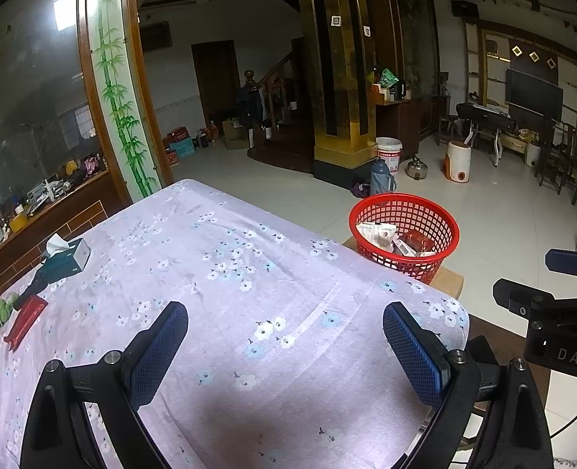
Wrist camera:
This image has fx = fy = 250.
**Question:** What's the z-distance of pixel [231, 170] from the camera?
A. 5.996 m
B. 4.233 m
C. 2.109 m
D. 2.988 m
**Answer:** D

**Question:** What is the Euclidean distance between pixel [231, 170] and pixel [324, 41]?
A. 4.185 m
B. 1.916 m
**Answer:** B

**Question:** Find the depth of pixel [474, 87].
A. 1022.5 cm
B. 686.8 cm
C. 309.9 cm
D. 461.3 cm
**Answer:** C

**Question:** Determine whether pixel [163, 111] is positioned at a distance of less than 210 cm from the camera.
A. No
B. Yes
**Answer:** A

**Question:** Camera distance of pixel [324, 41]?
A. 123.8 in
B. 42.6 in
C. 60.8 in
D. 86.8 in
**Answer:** C

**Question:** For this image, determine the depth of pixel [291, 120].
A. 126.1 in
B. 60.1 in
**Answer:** A

